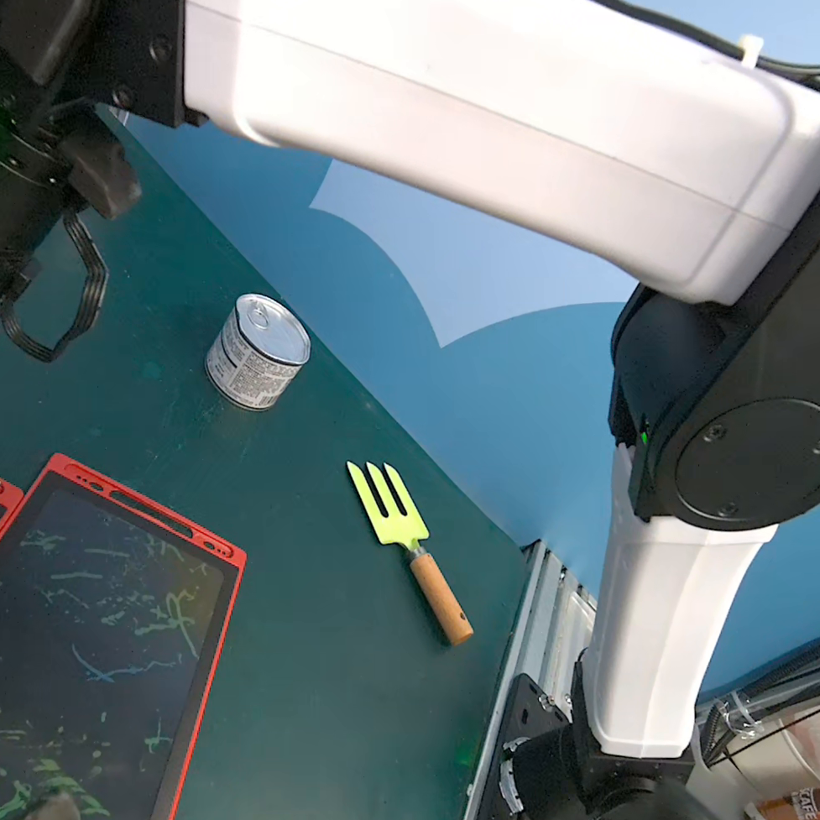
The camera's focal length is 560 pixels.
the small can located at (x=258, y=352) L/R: left
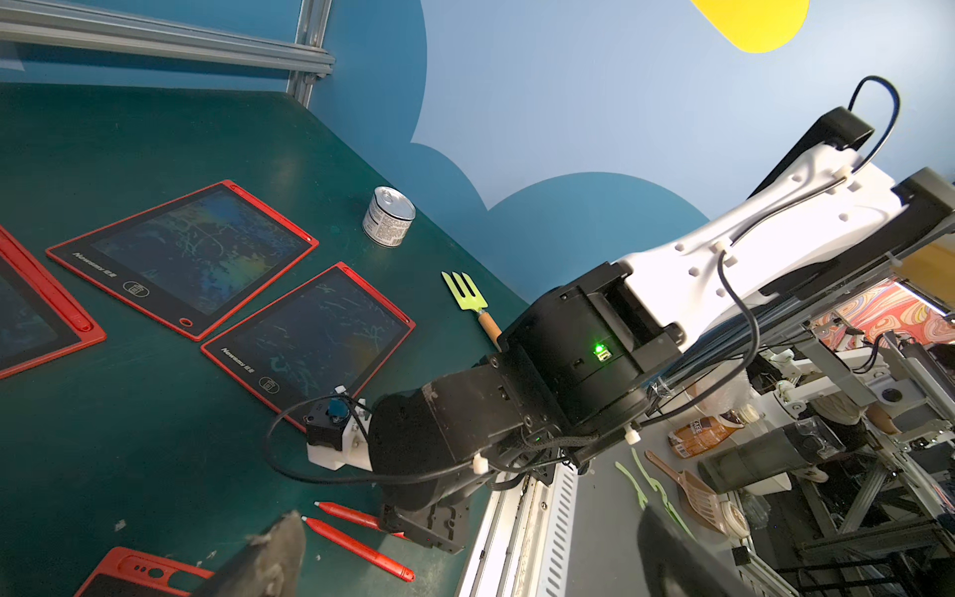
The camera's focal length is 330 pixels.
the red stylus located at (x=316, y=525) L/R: left
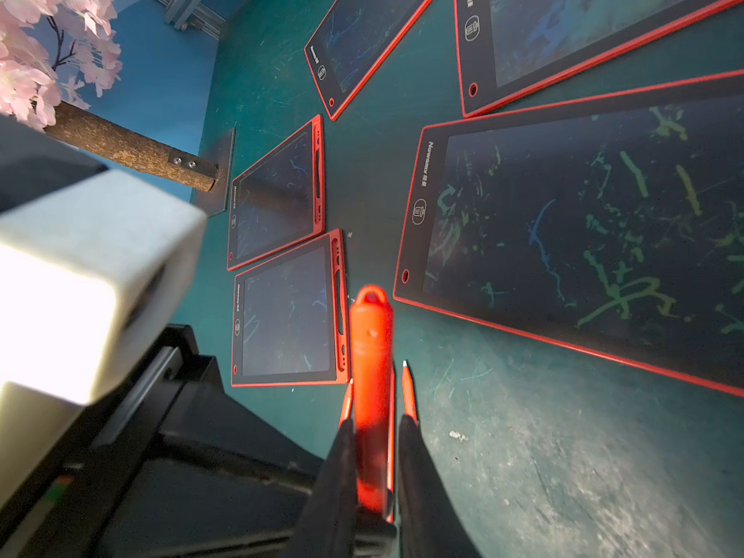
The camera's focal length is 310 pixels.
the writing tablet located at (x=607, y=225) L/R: right
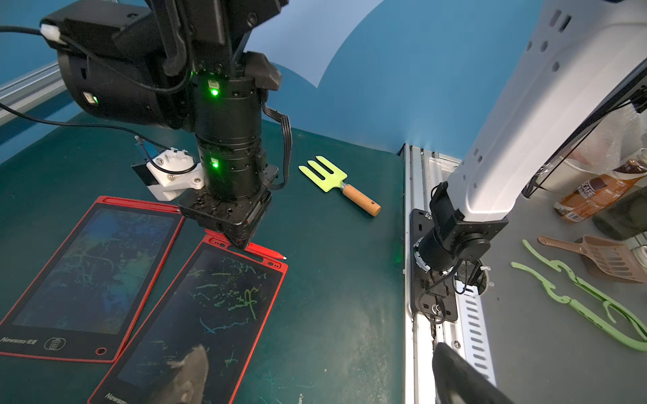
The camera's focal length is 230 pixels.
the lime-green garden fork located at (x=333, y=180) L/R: right
